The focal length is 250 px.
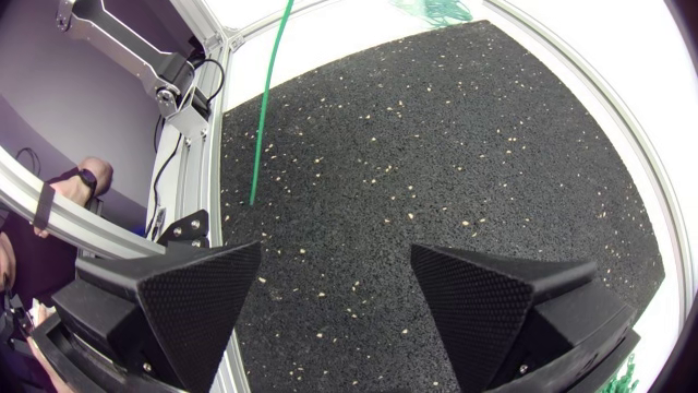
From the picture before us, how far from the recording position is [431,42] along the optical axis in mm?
374

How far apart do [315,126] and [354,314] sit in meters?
0.252

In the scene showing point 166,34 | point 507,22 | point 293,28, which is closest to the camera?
point 507,22

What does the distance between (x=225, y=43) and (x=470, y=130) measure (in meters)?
0.671

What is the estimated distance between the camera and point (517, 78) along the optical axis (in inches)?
11.42

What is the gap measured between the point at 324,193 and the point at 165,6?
106.28 inches

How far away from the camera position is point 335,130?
1.093 feet

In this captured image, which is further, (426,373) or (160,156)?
(160,156)

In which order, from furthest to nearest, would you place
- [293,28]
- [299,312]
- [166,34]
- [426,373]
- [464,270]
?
[166,34] → [293,28] → [299,312] → [426,373] → [464,270]

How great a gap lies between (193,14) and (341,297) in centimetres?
76.2

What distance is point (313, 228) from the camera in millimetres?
277

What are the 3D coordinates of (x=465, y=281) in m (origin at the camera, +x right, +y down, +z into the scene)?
(0.039, 0.030, 0.065)

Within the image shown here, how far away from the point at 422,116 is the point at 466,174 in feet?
0.325

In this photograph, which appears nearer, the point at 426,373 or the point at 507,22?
the point at 426,373

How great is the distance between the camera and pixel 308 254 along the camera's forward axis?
0.263 metres

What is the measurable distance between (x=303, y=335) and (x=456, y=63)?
433 millimetres

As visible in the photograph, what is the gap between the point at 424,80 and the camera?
333 millimetres

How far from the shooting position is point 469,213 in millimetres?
233

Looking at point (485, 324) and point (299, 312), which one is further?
point (299, 312)

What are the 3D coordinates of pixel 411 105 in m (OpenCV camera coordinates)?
(0.100, -0.108, 0.318)

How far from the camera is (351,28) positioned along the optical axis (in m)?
0.481

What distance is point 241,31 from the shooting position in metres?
0.601

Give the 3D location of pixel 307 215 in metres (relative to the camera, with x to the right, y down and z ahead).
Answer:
(-0.037, 0.037, 0.287)
